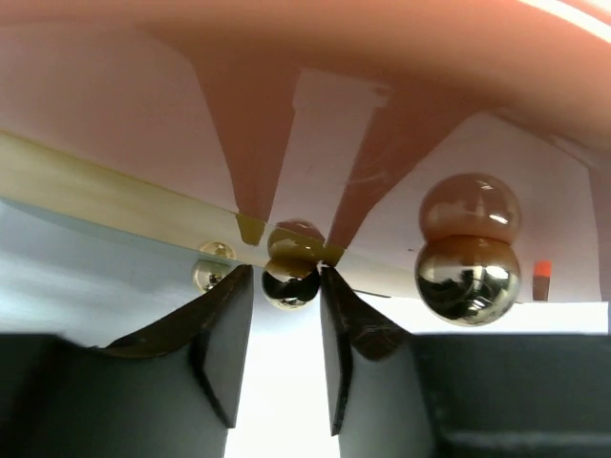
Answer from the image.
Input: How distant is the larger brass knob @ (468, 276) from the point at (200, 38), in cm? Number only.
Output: 7.4
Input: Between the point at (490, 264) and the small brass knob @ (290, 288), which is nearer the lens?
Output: point at (490, 264)
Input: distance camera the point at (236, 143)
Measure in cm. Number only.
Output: 8.4
